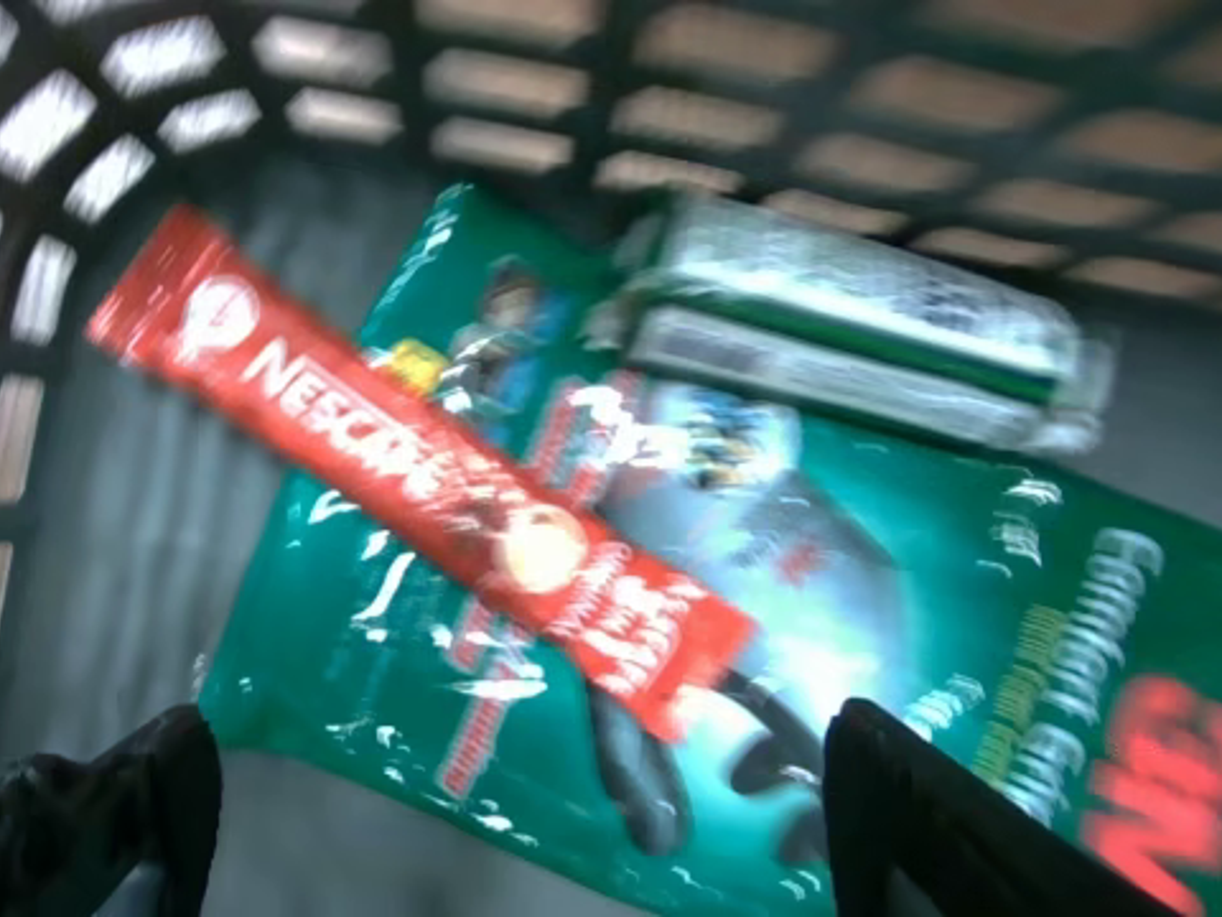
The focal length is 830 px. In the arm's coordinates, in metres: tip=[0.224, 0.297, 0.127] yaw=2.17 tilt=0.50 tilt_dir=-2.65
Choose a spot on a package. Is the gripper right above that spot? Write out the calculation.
Package: pixel (770, 306)
Going straight down, the gripper lands at: (499, 630)
Gap right in the picture ≈ 0.052 m
Gap up in the picture ≈ 0.067 m
Picture right, in the arm's axes = (cos(yaw), sin(yaw)) = (cos(2.17), sin(2.17)) = (-0.564, 0.826)
Picture up, in the arm's axes = (-sin(yaw), cos(yaw)) = (-0.826, -0.564)
Move = gap right * picture right + gap up * picture up = 0.052 * (-0.564, 0.826) + 0.067 * (-0.826, -0.564) = (-0.085, 0.005) m
New position = tip + move = (0.224, 0.297) + (-0.085, 0.005) = (0.139, 0.302) m
Distance to move = sqrt((-0.085)^2 + 0.005^2) = 0.085 m
Lined up (within 0.02 m)? 0.085 >= 0.02, so no
